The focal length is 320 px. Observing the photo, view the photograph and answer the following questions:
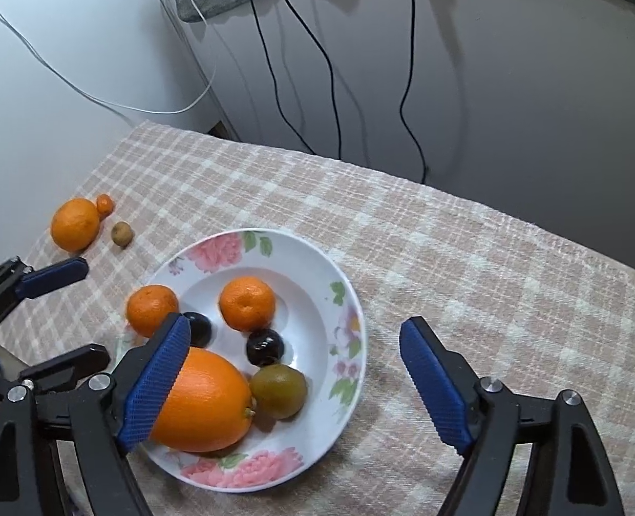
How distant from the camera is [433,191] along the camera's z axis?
0.825 feet

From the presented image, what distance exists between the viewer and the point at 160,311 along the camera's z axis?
188mm

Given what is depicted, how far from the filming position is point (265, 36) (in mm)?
391

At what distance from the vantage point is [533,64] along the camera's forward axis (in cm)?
22.9

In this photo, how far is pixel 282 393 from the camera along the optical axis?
162 mm

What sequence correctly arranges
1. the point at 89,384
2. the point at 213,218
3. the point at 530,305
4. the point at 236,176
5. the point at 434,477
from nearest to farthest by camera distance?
the point at 89,384
the point at 434,477
the point at 530,305
the point at 213,218
the point at 236,176

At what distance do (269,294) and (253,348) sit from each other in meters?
0.037

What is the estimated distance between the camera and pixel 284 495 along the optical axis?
15.6cm

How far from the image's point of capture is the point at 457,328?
0.624ft

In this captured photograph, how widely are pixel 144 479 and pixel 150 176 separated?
0.350 metres

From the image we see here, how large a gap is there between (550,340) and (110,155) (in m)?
0.621

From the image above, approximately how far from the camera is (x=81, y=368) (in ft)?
0.396

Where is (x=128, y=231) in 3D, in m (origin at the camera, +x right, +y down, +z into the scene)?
(-0.207, -0.027, 0.302)

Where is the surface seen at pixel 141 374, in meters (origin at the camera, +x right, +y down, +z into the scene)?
(-0.049, 0.034, 0.075)

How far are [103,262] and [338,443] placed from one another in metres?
0.309

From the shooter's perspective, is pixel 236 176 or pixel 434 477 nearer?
pixel 434 477

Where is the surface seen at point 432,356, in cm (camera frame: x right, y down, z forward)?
(3.6, 3.1, 9.0)

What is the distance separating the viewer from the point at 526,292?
18.7 centimetres

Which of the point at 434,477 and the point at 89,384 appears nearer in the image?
the point at 89,384

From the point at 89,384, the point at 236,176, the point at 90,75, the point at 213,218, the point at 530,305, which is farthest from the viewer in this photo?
the point at 90,75

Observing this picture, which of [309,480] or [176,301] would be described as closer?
[309,480]

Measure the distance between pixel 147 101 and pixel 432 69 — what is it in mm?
489

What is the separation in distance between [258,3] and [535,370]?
0.520 meters
